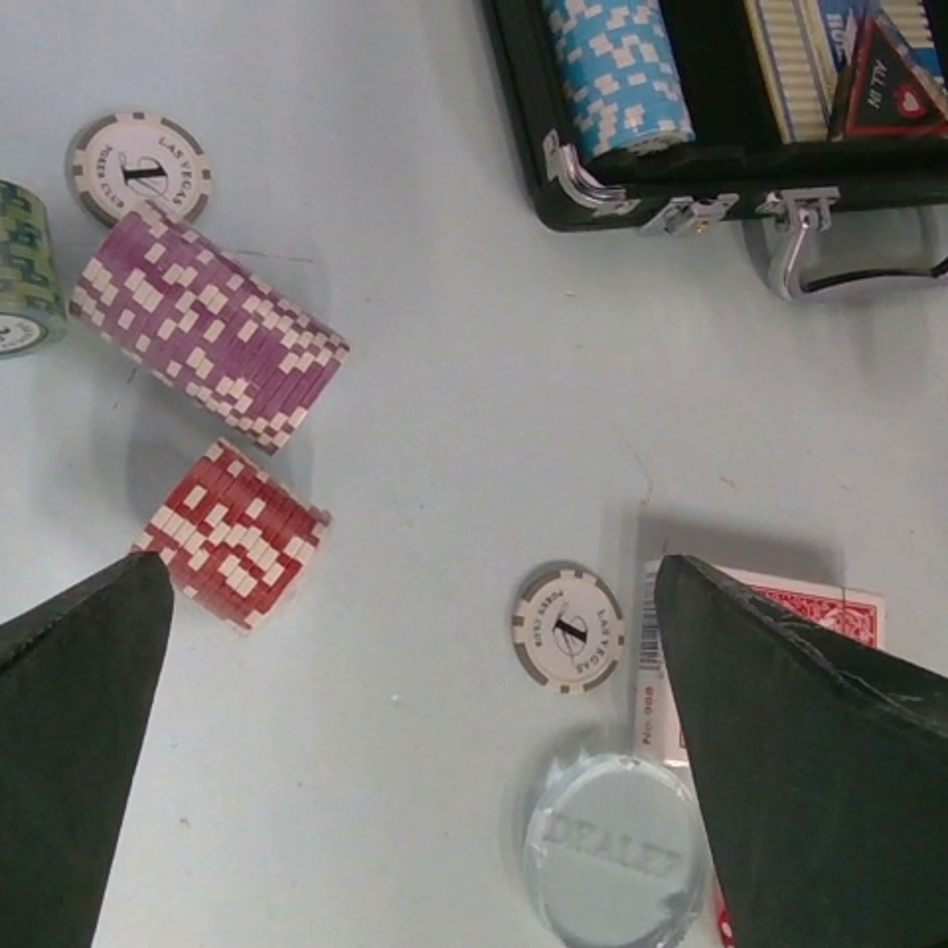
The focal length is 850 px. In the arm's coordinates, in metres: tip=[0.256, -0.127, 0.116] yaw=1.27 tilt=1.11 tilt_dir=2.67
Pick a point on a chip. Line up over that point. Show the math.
Chip: at (567, 617)
Going straight down, the gripper lands at: (288, 607)
Error right in the image ≈ 0.092 m
Error up in the image ≈ -0.002 m
Image right, in the arm's axes = (cos(yaw), sin(yaw)) = (cos(1.27), sin(1.27)) = (0.296, 0.955)
Image up, in the arm's axes = (-sin(yaw), cos(yaw)) = (-0.955, 0.296)
Move = error right × image right + error up × image up = 0.092 × (0.296, 0.955) + (-0.002) × (-0.955, 0.296) = (0.029, 0.087) m
New position = tip + move = (0.256, -0.127) + (0.029, 0.087) = (0.285, -0.040) m
Distance to move = √(0.029² + 0.087²) = 0.092 m
Lined up before moving (within 0.02 m)? 0.092 ≥ 0.02, so no
